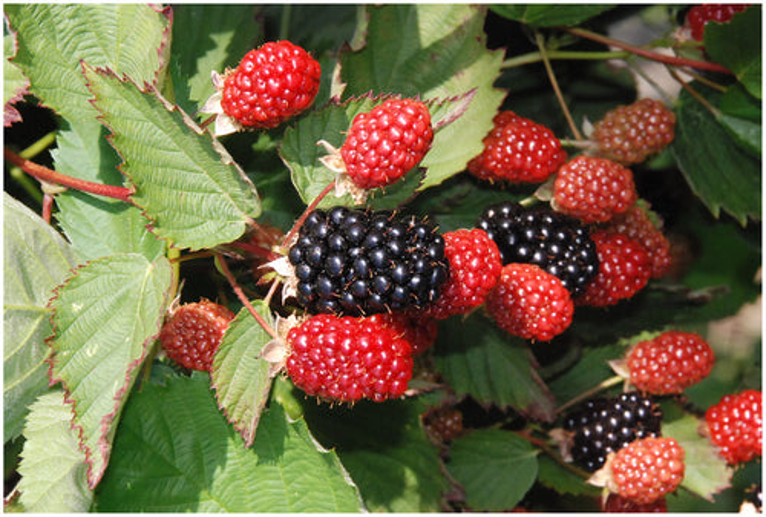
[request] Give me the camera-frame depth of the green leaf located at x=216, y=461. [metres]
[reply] 0.223 metres.
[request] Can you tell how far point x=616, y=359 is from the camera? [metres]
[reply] 0.274 metres.
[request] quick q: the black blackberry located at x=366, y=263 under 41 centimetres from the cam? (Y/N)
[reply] Y.
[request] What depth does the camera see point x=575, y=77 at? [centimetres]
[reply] 28.4 centimetres.
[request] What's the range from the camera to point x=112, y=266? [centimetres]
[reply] 20.8 centimetres.
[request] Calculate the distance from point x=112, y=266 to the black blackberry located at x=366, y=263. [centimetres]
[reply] 5.1 centimetres.
